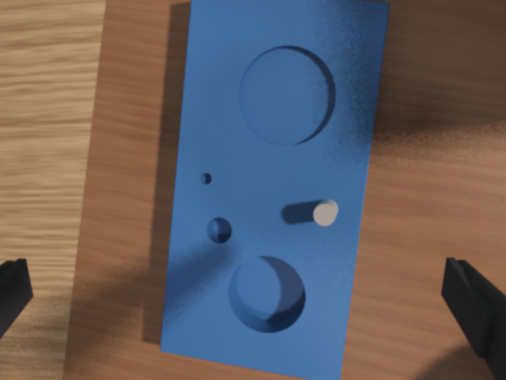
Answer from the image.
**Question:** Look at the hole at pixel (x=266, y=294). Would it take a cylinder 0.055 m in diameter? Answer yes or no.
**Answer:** No

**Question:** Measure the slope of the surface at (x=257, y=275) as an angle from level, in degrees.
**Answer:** 0

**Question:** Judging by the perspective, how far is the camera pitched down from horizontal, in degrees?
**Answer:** 76

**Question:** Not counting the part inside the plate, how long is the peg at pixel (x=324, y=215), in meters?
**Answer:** 0.016

